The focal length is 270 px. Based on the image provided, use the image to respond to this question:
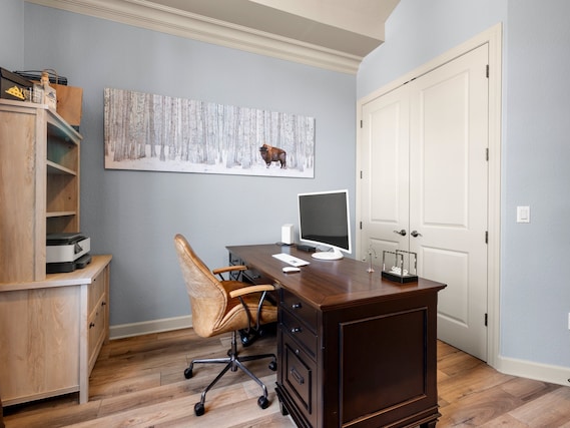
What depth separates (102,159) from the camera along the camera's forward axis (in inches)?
86.2

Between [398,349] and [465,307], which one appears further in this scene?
[465,307]

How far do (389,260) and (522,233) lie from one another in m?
1.09

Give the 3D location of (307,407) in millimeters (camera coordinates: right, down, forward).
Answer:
(94, 859, 1199)

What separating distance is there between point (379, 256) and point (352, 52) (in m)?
2.28

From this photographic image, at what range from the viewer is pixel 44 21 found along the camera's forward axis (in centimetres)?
203

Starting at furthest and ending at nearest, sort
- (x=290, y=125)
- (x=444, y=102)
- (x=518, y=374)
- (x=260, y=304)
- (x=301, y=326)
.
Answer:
(x=290, y=125)
(x=444, y=102)
(x=518, y=374)
(x=260, y=304)
(x=301, y=326)

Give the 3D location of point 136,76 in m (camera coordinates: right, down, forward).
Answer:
(-1.30, -1.20, 2.28)

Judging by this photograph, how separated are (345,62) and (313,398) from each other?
3.23 m

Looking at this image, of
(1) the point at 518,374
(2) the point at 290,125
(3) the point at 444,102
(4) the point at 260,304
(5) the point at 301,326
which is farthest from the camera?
(2) the point at 290,125

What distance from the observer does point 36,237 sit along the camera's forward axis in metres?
1.38

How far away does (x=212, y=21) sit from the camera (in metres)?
2.43

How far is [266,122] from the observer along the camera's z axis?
274cm

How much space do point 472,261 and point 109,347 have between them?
116 inches

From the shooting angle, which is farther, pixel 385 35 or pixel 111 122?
pixel 385 35

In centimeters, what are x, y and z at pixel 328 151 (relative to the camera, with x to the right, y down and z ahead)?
(48, -71, 309)

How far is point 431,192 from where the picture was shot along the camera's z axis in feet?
7.98

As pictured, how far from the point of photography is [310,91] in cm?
297

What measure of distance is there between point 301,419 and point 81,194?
88.8 inches

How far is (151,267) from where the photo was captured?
2353mm

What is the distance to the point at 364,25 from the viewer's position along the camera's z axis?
277 centimetres

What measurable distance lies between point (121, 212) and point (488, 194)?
290 cm

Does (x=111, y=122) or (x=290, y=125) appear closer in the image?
(x=111, y=122)
